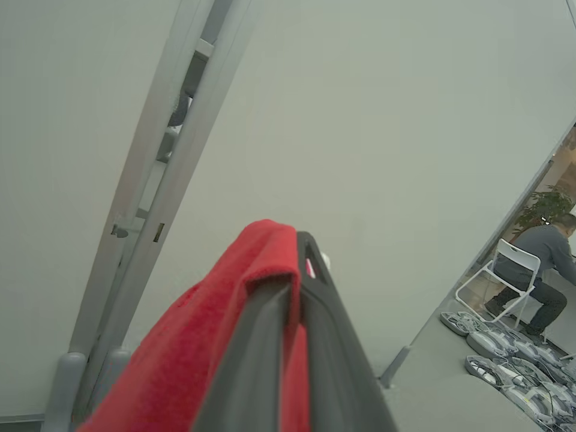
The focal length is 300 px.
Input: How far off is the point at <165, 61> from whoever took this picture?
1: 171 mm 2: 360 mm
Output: 2
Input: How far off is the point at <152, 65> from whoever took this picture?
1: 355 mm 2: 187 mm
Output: 1
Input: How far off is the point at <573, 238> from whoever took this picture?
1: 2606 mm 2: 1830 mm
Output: 1
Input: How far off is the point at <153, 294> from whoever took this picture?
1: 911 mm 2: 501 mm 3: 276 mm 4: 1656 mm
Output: 2
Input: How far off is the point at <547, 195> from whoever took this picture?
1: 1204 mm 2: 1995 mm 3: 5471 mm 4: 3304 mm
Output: 4
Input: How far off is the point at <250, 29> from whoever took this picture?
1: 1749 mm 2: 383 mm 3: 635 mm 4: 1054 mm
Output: 2
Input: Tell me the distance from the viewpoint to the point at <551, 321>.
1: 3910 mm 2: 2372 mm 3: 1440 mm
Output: 2
